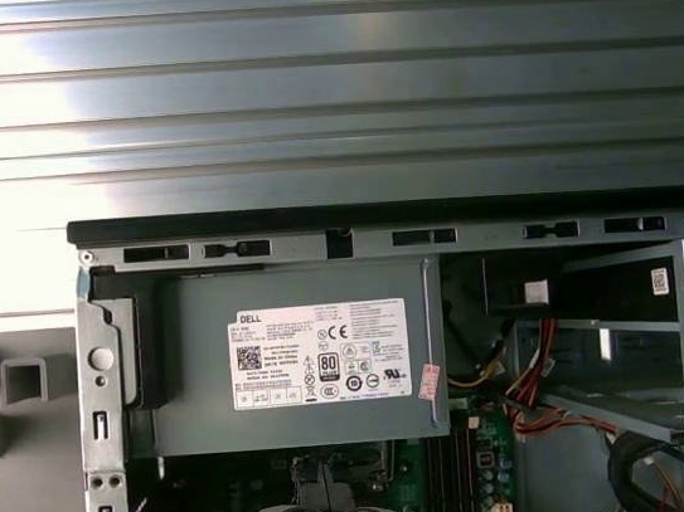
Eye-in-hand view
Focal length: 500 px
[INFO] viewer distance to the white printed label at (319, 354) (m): 0.215
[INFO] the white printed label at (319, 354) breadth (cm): 4.2
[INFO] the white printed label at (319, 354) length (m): 0.076
